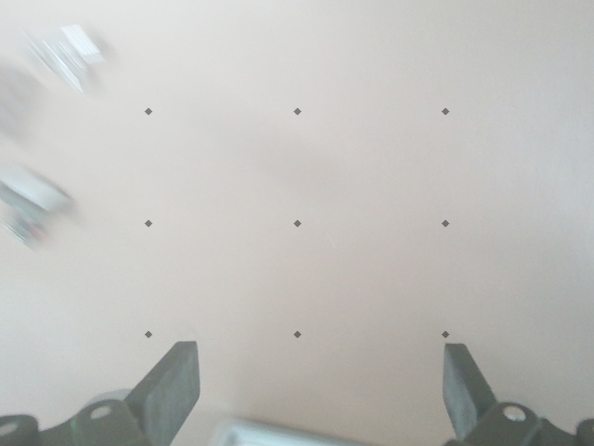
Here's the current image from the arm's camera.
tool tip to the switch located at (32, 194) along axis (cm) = 19.1
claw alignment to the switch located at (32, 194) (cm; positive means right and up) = (-25.7, 5.7)
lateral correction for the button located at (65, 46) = left
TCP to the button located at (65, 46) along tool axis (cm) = 17.6
